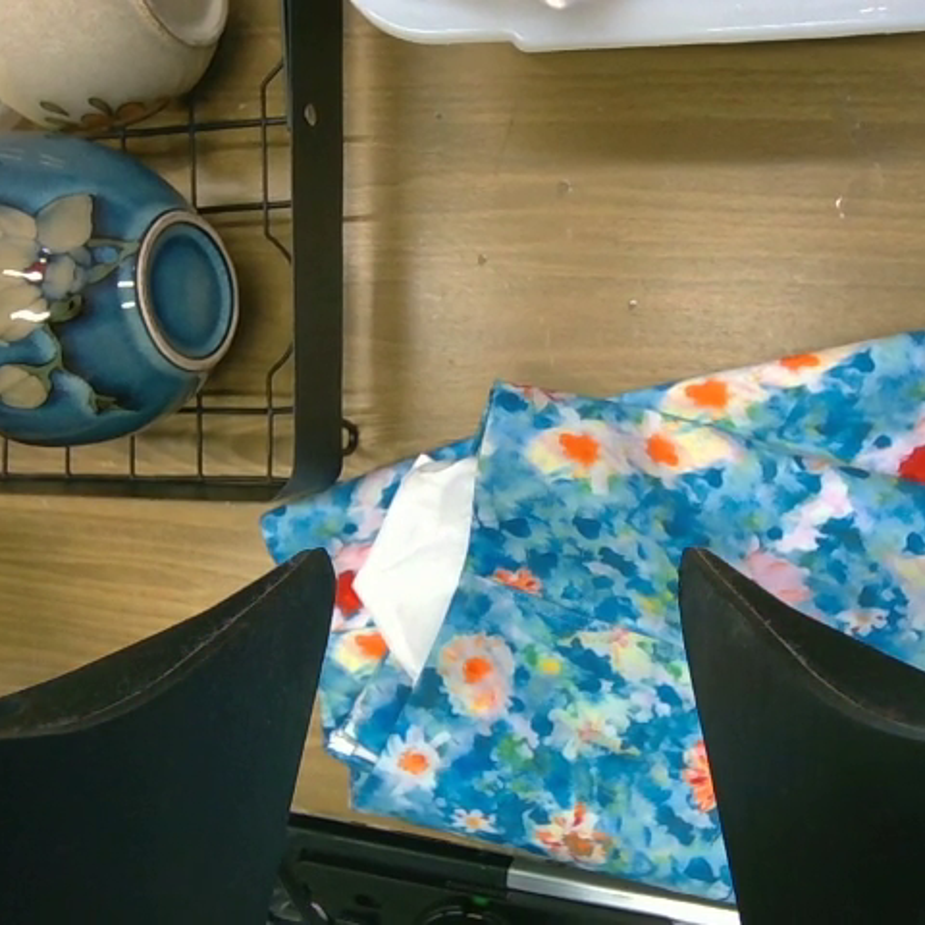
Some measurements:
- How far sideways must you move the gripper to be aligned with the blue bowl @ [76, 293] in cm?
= left 14.8
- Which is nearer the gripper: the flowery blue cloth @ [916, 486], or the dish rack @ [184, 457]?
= flowery blue cloth
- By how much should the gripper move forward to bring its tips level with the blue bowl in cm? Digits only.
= 12.8
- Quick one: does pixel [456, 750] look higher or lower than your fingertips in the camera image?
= lower
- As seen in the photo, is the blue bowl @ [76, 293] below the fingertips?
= no
